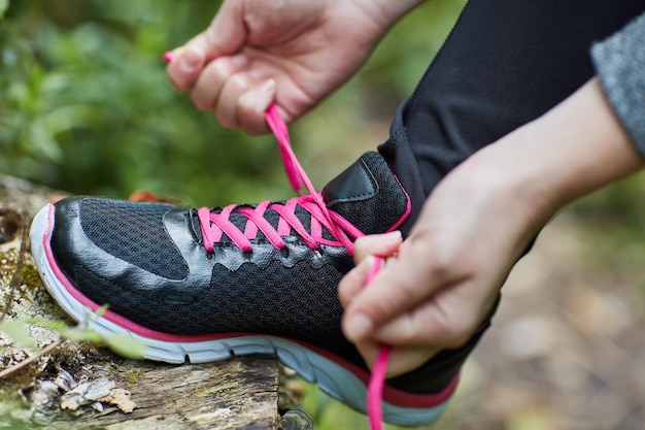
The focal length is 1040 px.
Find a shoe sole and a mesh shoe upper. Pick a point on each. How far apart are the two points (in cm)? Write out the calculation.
Shoe sole: at (231, 343), depth ≈ 61.2 cm
Mesh shoe upper: at (234, 276), depth ≈ 60.0 cm
Difference across the image ≈ 4.0 cm
Depth difference = 61.2 − 60.0 = 1.2 cm
Distance = √(difference across the image² + depth difference²) = √(4.0² + 1.2²) = 4.2 cm
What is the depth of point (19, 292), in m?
0.603
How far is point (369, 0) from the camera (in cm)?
71.7
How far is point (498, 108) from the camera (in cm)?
57.6
